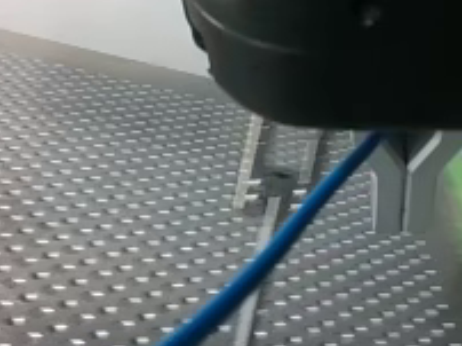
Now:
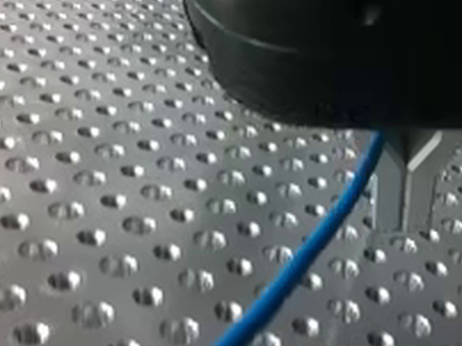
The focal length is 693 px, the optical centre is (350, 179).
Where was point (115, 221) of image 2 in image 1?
out of view
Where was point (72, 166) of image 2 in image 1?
out of view
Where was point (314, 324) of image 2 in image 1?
out of view
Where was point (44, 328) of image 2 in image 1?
out of view
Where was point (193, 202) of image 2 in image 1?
out of view
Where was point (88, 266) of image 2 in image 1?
out of view
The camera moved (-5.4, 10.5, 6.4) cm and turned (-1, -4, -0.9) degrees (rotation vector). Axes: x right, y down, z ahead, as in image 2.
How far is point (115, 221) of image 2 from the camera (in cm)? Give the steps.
Same point in image 1: out of view, so can't triangulate
Estimated depth ≈ 19.7 cm
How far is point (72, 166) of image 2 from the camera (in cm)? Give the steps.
Same point in image 1: out of view, so can't triangulate
Estimated depth ≈ 21.6 cm
